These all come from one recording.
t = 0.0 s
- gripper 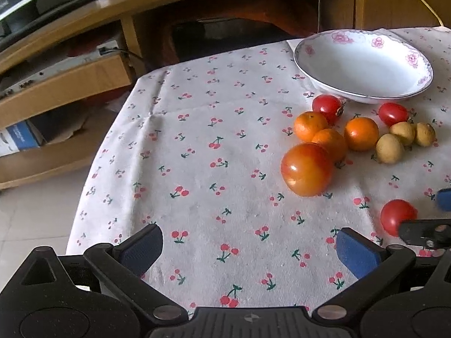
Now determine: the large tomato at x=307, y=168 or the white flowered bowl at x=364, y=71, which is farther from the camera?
the white flowered bowl
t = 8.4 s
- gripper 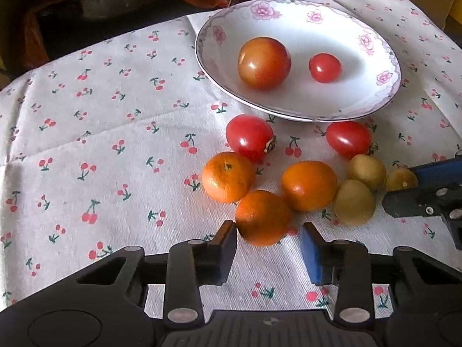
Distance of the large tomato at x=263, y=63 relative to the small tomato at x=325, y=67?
approx 5.7 cm
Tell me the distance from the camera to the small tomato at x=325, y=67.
That's 23.8 cm.
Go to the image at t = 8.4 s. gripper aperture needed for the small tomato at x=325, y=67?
Looks like 2.9 cm.
